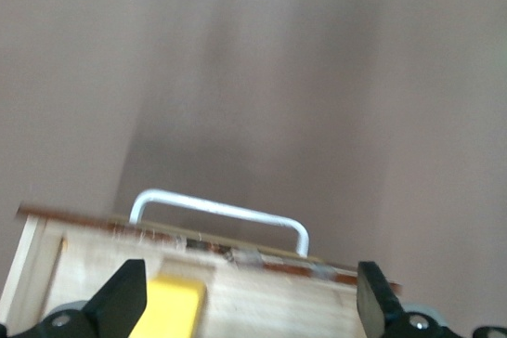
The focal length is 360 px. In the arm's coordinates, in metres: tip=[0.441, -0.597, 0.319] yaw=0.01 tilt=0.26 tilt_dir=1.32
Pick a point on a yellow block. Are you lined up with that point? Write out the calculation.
Yellow block: pixel (164, 328)
Spot straight below the gripper: (251, 230)
Offset right in the picture ~ -0.082 m
Offset up in the picture ~ -0.079 m
Picture right, in the arm's axes = (cos(yaw), sin(yaw)) = (cos(0.01), sin(0.01)) = (1.000, 0.010)
Picture up, in the arm's axes = (-sin(yaw), cos(yaw)) = (-0.010, 1.000)
Move = offset right * picture right + offset up * picture up = -0.082 * (1.000, 0.010) + (-0.079) * (-0.010, 1.000) = (-0.081, -0.080) m
Goal = tip + move = (0.441, -0.597) + (-0.081, -0.080) = (0.360, -0.677) m
Distance to move = sqrt((-0.081)**2 + (-0.080)**2) = 0.114 m
Lined up (within 0.02 m)? 0.114 >= 0.02, so no
